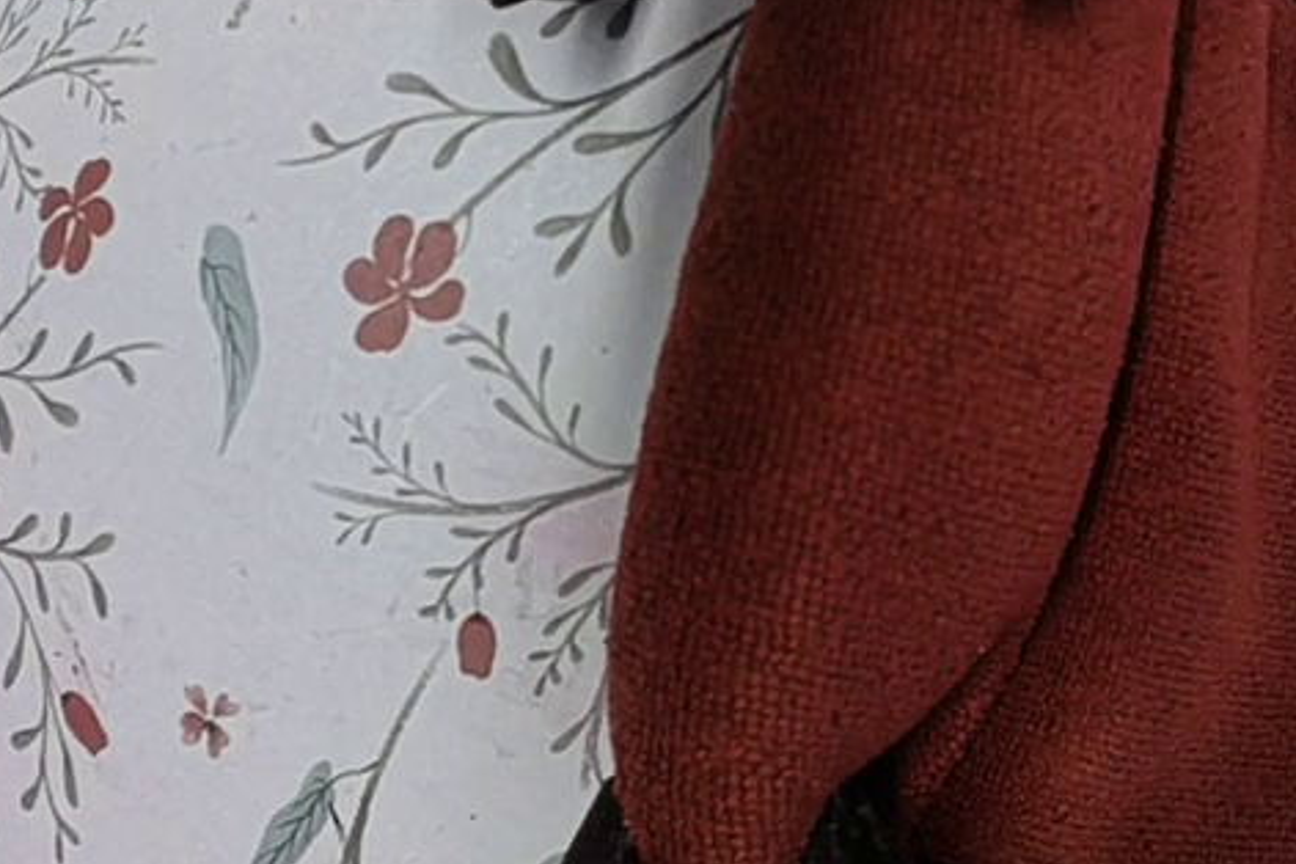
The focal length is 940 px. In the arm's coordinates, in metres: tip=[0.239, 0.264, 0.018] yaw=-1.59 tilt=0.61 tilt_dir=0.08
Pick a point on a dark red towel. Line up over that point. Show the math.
Dark red towel: pixel (1118, 433)
Where the gripper would land: (735, 775)
Offset right in the image ≈ 0.043 m
Offset up in the image ≈ 0.040 m
Image right, in the arm's axes = (cos(yaw), sin(yaw)) = (cos(-1.59), sin(-1.59)) = (-0.019, -1.000)
Image up, in the arm's axes = (-sin(yaw), cos(yaw)) = (1.000, -0.019)
Move = offset right · image right + offset up · image up = 0.043 · (-0.019, -1.000) + 0.040 · (1.000, -0.019) = (0.039, -0.044) m
Target = tip + move = (0.239, 0.264) + (0.039, -0.044) = (0.278, 0.220) m
Distance to move = √(0.039² + (-0.044)²) = 0.059 m
Lined up already (within 0.02 m)? 0.059 ≥ 0.02, so no
